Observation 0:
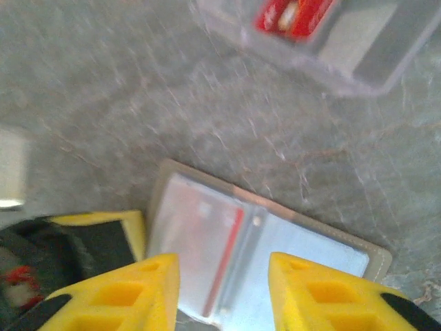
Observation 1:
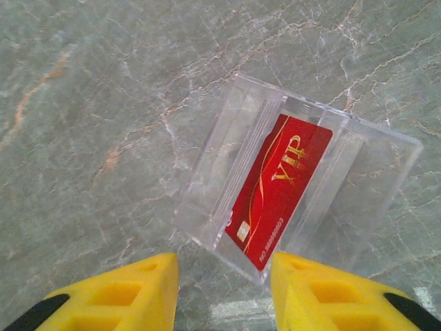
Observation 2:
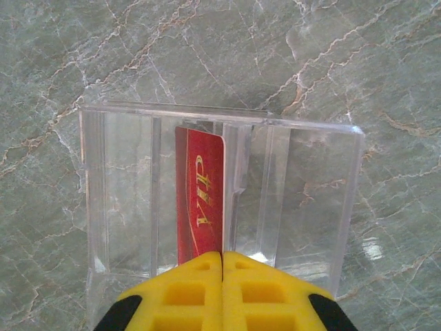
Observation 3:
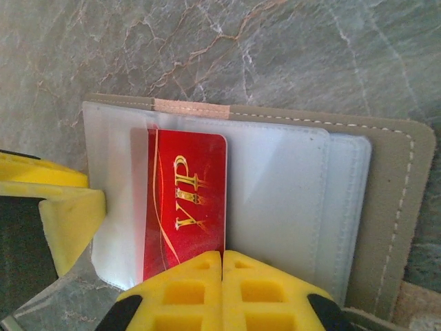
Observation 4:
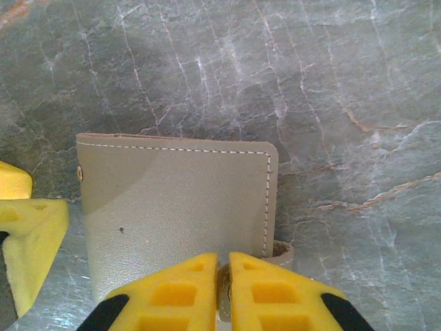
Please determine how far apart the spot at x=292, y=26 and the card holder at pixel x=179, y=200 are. about 74 mm
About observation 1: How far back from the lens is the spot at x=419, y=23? about 170 mm
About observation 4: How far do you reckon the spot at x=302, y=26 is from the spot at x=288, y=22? about 5 mm
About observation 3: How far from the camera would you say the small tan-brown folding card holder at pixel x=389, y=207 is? about 70 mm
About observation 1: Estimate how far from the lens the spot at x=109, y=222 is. about 240 mm
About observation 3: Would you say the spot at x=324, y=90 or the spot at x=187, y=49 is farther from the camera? the spot at x=187, y=49
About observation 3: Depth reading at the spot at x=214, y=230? about 94 mm
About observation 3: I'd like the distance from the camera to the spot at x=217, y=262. about 82 mm
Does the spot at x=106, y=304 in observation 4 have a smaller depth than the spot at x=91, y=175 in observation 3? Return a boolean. true
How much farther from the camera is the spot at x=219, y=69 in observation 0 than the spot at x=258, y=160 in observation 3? 100 mm
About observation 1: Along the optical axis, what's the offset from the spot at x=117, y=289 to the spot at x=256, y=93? about 128 mm
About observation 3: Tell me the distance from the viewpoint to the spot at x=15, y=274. about 103 mm
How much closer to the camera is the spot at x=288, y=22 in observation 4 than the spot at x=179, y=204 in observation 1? 127 mm
